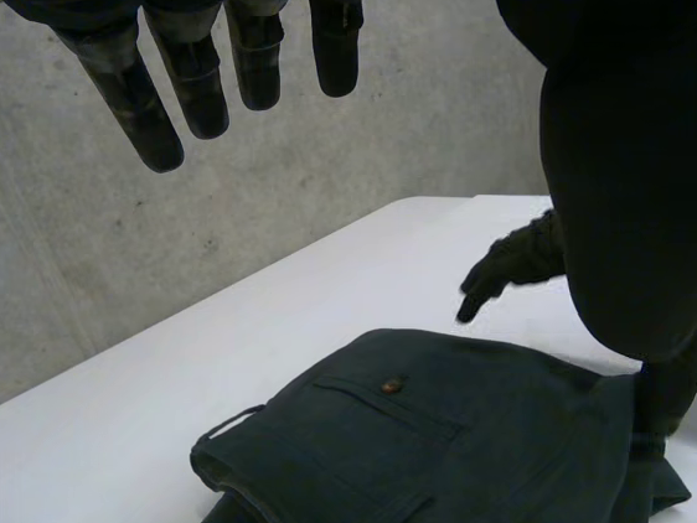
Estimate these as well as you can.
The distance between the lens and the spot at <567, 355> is 40 centimeters.
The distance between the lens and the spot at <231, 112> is 75 centimeters.
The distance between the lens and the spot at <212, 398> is 47 centimeters.
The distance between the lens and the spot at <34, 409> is 55 centimeters.
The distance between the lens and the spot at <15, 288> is 59 centimeters.
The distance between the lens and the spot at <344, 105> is 90 centimeters.
